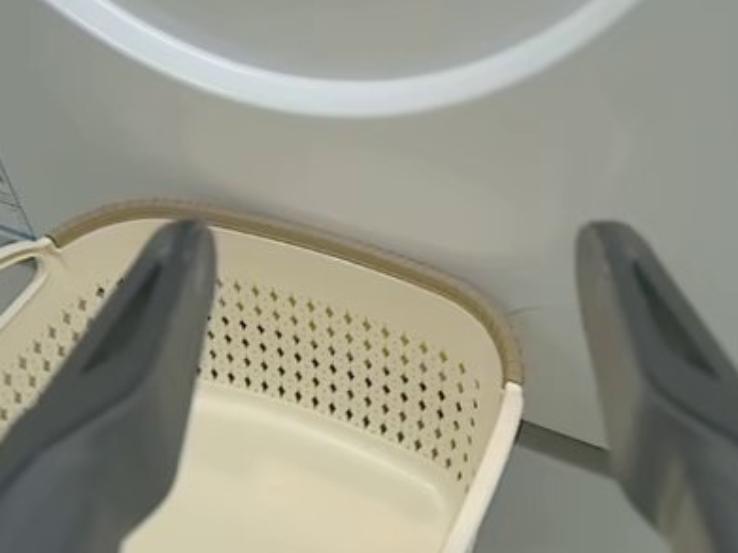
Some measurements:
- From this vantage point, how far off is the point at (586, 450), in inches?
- approximately 22.8 inches
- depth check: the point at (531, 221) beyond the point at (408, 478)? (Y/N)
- N
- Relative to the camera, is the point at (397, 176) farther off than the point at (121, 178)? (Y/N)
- N
